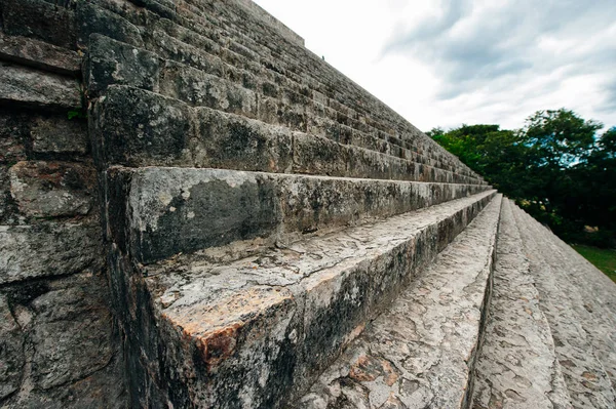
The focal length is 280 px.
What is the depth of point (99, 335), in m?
1.824
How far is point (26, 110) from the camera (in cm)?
172.6
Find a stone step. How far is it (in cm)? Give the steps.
Pixel: (232, 144)
Endpoints: (93, 122), (482, 183)
Size in pixels = sqrt((482 - 93)^2 + (183 - 122)^2) = 394 px
Real size ≈ 250.0 cm
Distance = focal length * real size / size in pixels = 280 * 250.0 / 394 = 177.7 cm
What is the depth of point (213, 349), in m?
1.011
